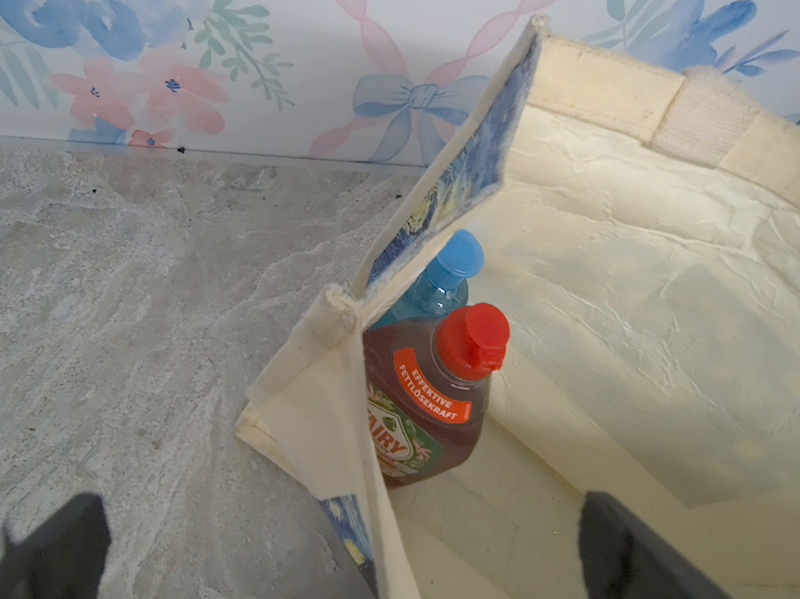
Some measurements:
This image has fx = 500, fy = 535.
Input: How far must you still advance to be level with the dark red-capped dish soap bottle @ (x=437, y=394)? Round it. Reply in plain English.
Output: Along the gripper's pointing direction, the dark red-capped dish soap bottle @ (x=437, y=394) lies ahead of the fingertips by 12cm.
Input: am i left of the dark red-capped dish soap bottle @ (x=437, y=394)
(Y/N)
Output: Y
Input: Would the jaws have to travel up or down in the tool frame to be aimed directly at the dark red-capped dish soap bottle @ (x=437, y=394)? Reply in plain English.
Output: For pointing at the dark red-capped dish soap bottle @ (x=437, y=394), the required vertical shift in the tool frame is down.
